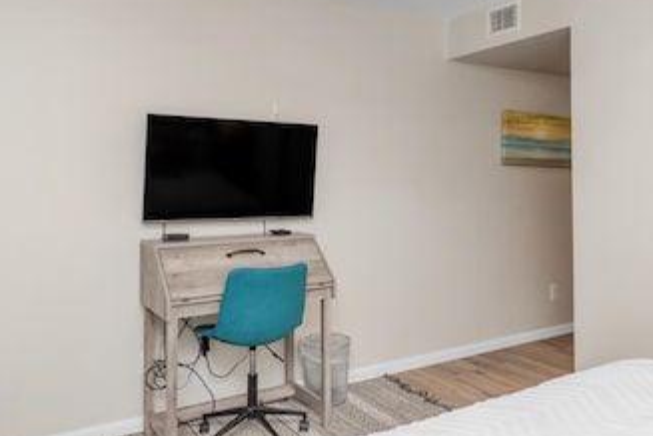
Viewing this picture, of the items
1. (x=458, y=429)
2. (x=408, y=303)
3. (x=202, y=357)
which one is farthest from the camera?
(x=408, y=303)

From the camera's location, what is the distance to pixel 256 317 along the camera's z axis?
9.39 ft

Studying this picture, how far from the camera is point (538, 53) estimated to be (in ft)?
12.6

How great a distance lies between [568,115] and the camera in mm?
4715

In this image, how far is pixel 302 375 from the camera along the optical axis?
12.1 ft

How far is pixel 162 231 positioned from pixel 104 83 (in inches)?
32.2

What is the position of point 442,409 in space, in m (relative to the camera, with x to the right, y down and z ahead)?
(0.69, 1.10, 3.44)

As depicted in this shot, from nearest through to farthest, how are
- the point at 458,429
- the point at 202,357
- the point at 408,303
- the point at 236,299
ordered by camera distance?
the point at 458,429 → the point at 236,299 → the point at 202,357 → the point at 408,303

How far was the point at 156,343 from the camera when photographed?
3255mm

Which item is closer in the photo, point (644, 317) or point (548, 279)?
point (644, 317)

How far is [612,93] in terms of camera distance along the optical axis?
9.67 ft

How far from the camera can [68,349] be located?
10.1 feet

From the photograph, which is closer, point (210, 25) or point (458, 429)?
point (458, 429)

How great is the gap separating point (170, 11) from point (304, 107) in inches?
36.5

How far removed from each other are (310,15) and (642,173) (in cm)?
212

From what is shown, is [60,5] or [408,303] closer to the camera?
[60,5]

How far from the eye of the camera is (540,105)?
4546 mm

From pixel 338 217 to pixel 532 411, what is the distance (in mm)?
2270

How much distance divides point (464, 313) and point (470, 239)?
545 mm

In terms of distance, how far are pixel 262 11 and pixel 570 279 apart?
3341 mm

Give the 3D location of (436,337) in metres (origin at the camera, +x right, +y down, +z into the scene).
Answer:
(0.80, 0.84, 4.20)

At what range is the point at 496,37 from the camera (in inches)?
144

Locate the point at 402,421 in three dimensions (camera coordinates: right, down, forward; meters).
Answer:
(0.43, 1.11, 3.30)
